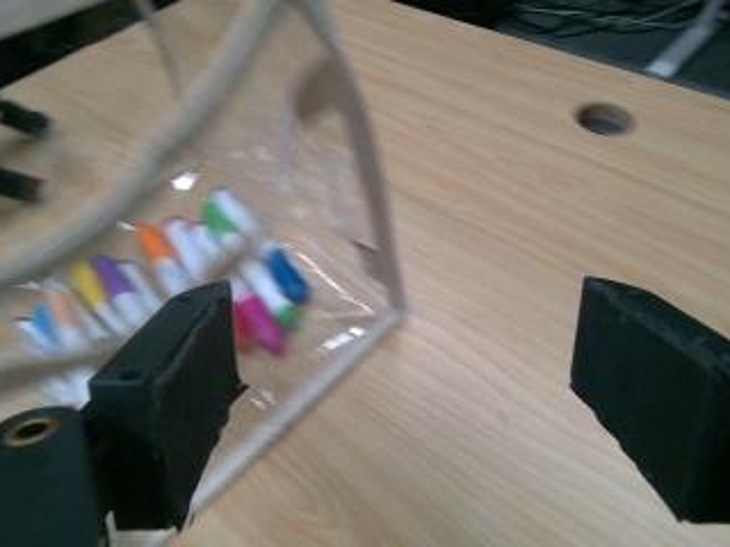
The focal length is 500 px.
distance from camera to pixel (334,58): 18 cm
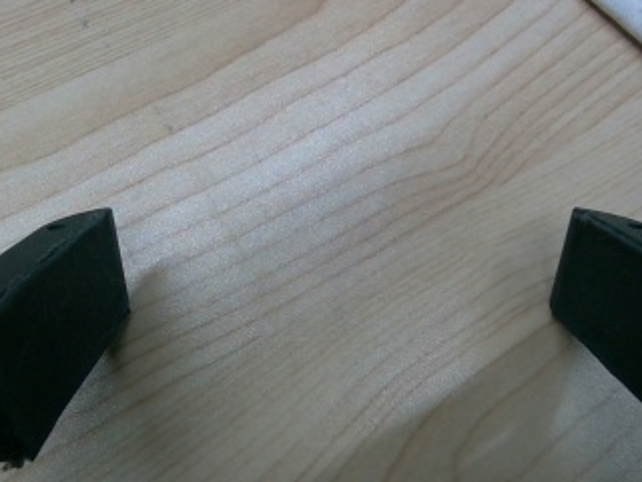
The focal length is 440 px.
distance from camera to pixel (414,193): 11 cm
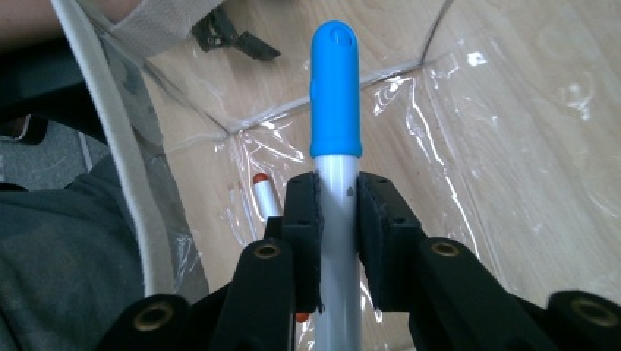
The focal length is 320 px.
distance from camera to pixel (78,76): 34 cm
